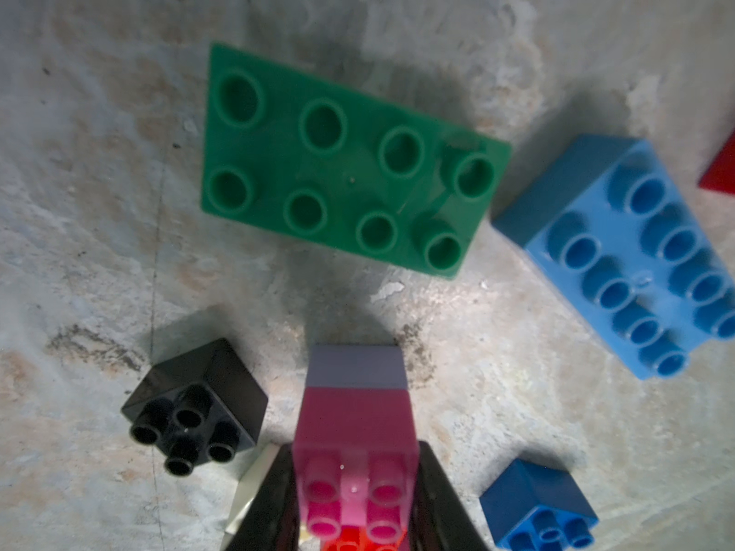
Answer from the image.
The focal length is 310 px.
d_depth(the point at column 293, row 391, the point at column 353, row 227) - 0.044 m
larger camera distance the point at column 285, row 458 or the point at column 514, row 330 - the point at column 514, row 330
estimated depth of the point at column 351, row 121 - 0.063 m
